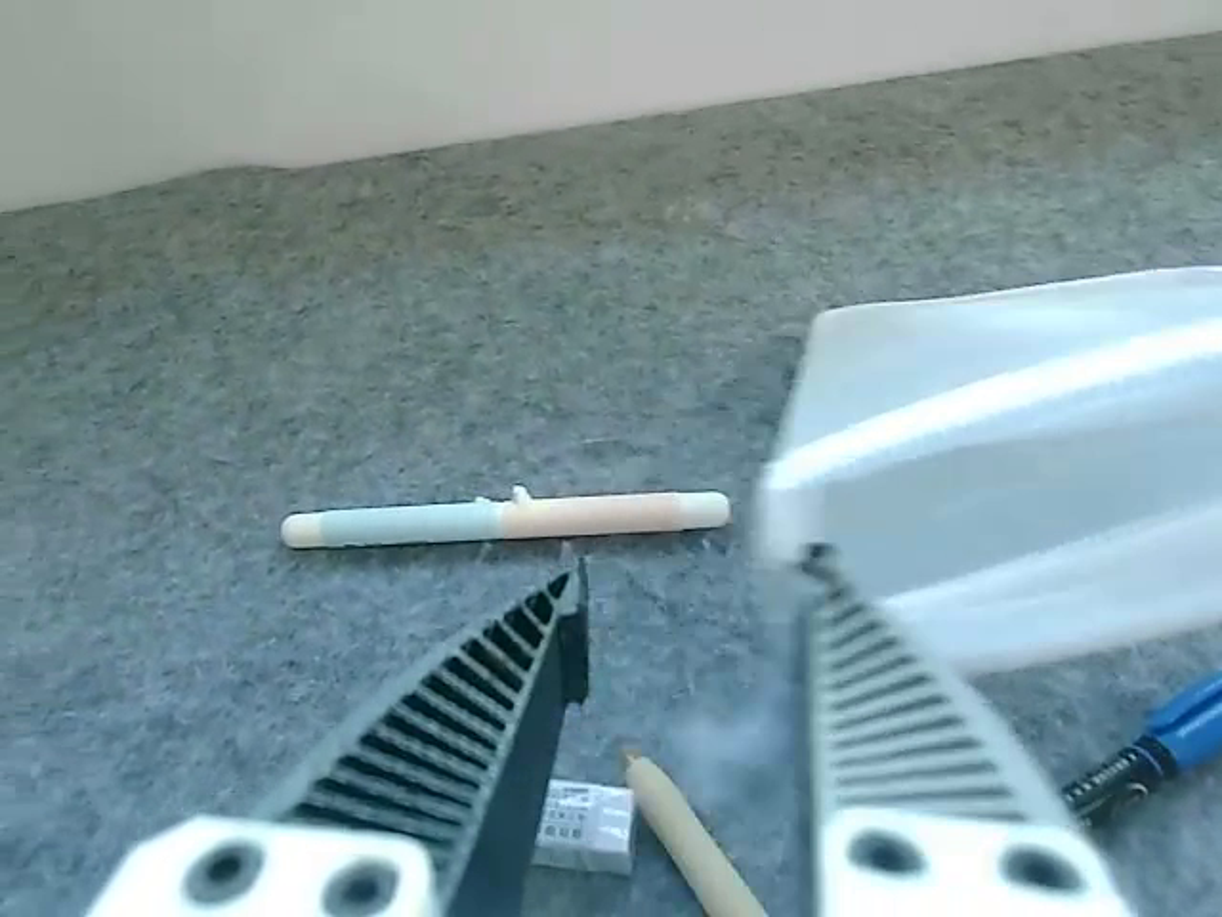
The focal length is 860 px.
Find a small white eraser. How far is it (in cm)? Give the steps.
Position in the image: (583, 820)
Edges: (582, 869), (591, 784)
Size in pixels = √((591 - 582)² + (869 - 784)²) = 85 px
True size ≈ 1.9 cm
Distance from the camera = focal length · true size / size in pixels = 860 · 1.9 / 85 = 19.2 cm
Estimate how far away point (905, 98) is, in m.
0.456
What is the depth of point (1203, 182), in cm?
39.2
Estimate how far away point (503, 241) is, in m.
0.388
